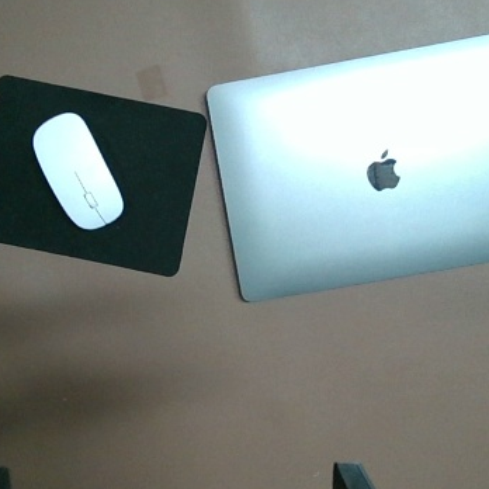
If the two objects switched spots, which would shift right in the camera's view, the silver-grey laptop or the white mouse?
The white mouse

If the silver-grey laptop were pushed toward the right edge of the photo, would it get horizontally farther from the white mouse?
Yes

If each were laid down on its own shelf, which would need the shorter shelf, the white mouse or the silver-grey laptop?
The white mouse

